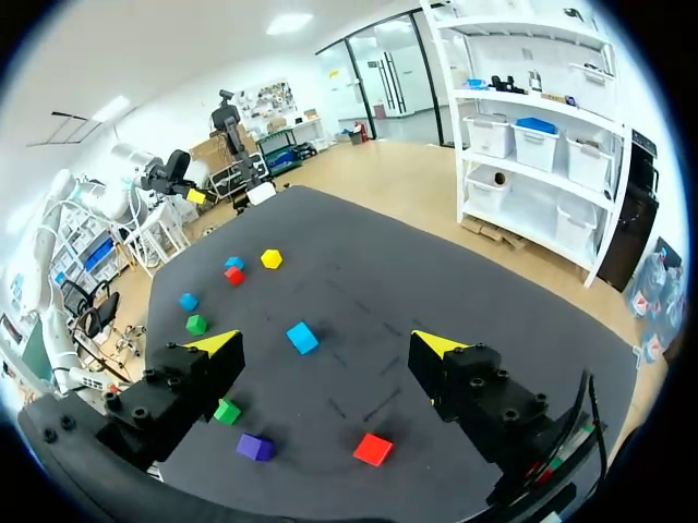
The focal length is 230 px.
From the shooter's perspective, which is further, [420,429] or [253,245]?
[253,245]

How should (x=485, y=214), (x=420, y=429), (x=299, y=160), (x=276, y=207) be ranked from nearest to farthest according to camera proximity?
(x=420, y=429) → (x=276, y=207) → (x=485, y=214) → (x=299, y=160)

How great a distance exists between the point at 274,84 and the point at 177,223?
304.9cm

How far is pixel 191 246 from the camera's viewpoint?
0.741 meters

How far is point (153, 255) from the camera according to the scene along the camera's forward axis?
2.527m

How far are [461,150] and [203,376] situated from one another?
1.612m

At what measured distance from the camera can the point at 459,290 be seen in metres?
0.324

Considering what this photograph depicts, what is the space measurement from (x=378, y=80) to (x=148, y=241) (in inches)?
170.53

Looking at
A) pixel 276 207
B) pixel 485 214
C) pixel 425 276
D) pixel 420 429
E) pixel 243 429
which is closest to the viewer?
pixel 420 429

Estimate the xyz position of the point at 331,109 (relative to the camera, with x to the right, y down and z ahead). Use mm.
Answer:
(-59, -3016, 4148)

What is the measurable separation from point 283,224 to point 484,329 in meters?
0.562

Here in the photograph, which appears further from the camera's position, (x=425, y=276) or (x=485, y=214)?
(x=485, y=214)

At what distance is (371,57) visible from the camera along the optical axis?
113.82 inches

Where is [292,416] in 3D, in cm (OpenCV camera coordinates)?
(-5.3, 21.2, 24.1)

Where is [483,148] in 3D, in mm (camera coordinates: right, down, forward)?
(910, -638, 1077)

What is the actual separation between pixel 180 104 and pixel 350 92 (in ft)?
10.319

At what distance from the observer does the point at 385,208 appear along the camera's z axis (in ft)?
6.732

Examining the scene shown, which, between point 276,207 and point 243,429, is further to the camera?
point 276,207

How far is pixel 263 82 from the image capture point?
3210 millimetres

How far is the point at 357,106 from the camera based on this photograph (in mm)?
3815

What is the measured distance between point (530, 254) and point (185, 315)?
1796mm

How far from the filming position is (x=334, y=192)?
8.627 ft

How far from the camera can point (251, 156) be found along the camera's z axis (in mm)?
3542
